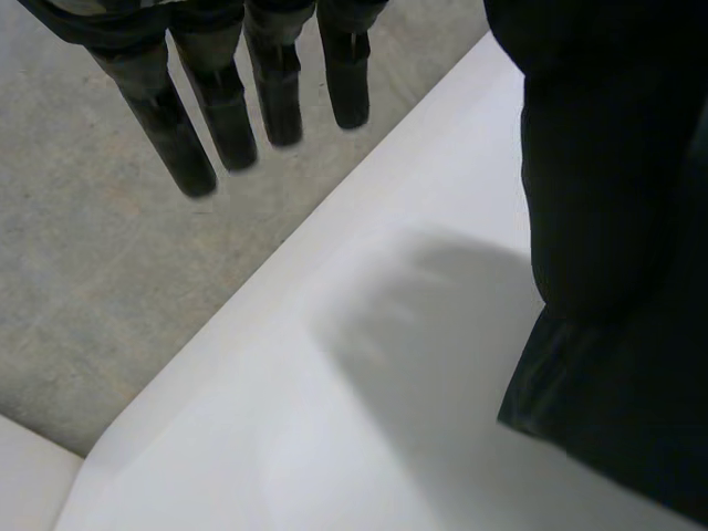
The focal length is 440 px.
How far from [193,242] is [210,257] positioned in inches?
0.98

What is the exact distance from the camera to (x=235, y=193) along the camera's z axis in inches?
19.00

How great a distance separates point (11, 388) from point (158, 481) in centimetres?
26.2

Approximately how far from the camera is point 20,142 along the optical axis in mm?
413

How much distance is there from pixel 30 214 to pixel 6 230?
28 millimetres

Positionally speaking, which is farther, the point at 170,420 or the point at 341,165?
the point at 341,165

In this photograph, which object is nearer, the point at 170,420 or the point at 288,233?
the point at 170,420

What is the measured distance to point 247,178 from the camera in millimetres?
483

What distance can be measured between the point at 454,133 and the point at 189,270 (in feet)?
1.042

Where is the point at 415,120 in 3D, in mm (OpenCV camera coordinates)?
(68, -168, 487)

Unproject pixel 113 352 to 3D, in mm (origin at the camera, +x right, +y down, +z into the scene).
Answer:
(-271, 94, 485)

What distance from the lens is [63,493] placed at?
16.95 inches

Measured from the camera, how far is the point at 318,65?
1.559ft

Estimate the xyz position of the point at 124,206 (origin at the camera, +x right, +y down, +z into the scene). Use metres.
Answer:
(-0.242, -0.066, 0.453)

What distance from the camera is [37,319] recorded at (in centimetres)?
45.4

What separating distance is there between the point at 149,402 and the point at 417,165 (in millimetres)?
368

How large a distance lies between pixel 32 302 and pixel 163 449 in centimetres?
23.1

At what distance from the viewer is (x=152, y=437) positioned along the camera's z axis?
1.275 ft

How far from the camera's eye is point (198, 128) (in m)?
0.456

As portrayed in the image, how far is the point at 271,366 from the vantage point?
334 mm
